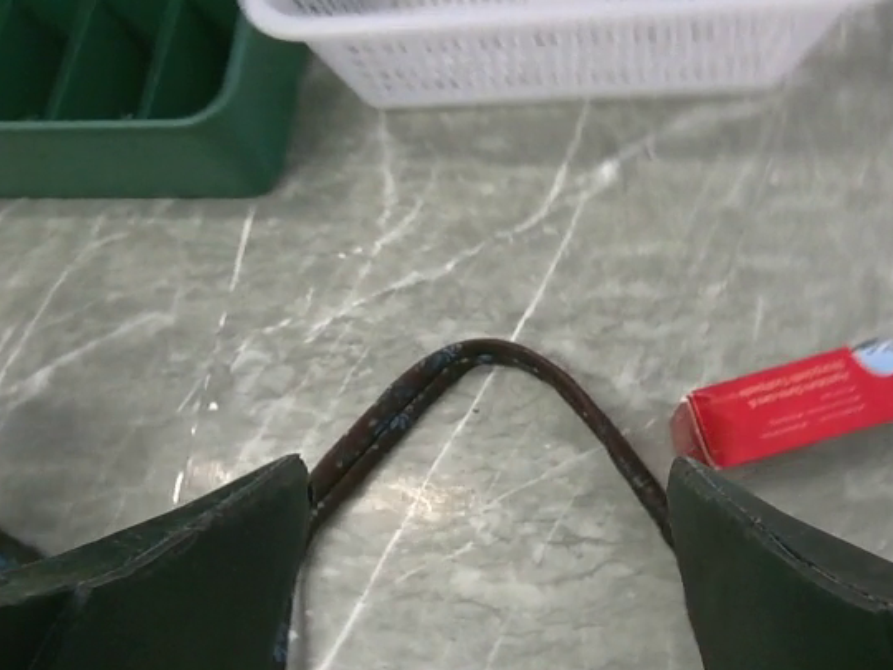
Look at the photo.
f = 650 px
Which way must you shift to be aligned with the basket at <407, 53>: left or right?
left
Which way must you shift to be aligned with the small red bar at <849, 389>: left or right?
right
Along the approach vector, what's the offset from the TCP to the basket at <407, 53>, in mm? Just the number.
301
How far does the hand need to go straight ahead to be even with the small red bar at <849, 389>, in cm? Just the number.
11.7
